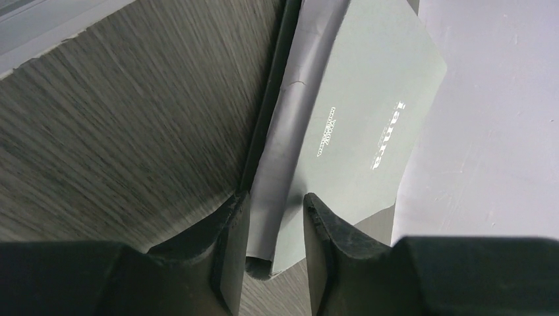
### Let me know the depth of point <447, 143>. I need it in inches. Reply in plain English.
Approximately 16.2 inches.

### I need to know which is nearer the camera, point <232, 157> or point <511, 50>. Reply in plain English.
Point <232, 157> is closer to the camera.

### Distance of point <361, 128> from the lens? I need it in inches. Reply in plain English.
Looks like 7.2 inches.

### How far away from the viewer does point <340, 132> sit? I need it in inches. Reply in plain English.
The camera is 6.4 inches from point <340, 132>.

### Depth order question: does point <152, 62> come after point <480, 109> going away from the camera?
No.

